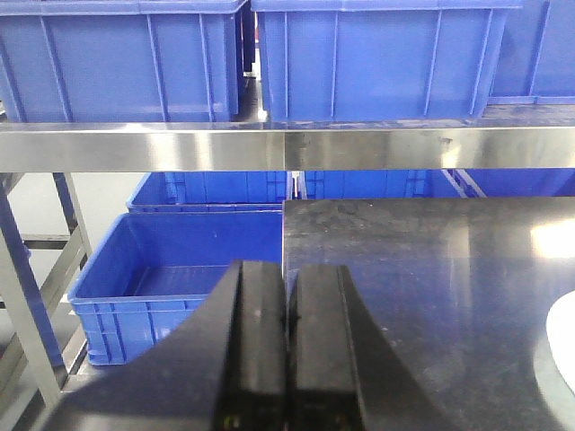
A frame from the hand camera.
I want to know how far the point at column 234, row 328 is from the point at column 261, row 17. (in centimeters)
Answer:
55.1cm
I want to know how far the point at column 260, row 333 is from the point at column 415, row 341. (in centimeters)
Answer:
33.9cm
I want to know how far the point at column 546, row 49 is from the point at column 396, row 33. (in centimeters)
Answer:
27.9cm
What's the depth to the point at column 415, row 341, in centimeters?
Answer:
38.9cm
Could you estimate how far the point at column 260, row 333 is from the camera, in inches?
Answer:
3.6in
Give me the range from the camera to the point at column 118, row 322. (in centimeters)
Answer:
85.1cm
